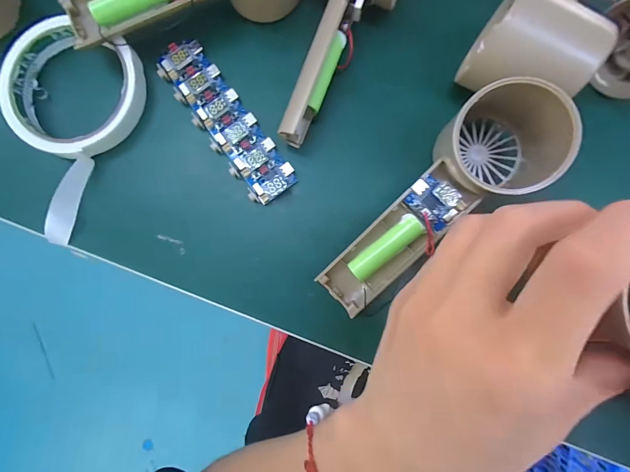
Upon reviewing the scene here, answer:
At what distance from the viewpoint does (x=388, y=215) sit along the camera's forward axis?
0.638 ft

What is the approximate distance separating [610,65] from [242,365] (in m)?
1.353

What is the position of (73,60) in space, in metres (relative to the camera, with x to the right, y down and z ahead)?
(-0.180, -0.131, 0.223)

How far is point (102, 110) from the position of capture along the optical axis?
248 millimetres

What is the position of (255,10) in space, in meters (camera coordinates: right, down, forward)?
(-0.042, -0.159, 0.215)

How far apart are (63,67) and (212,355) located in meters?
1.196

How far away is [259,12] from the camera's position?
0.709 ft

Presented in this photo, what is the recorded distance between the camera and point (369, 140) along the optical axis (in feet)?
0.748

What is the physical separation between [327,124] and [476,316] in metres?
0.160

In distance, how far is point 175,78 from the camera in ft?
0.697

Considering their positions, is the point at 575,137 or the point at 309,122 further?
the point at 309,122

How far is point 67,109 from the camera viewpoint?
0.231 meters

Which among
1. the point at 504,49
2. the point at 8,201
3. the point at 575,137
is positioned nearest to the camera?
the point at 575,137

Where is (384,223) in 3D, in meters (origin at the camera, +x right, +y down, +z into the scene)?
(0.043, -0.008, 0.196)

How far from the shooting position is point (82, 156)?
204 millimetres

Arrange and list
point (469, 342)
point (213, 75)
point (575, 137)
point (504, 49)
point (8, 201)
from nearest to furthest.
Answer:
point (469, 342) < point (575, 137) < point (504, 49) < point (213, 75) < point (8, 201)

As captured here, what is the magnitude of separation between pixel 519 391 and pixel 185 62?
25.0 centimetres

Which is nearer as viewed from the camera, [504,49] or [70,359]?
[504,49]

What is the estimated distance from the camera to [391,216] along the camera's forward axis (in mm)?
195

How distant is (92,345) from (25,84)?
1.063 metres

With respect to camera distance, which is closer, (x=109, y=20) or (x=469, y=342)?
(x=469, y=342)

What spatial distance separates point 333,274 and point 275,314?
0.054 metres

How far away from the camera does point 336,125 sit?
0.725ft
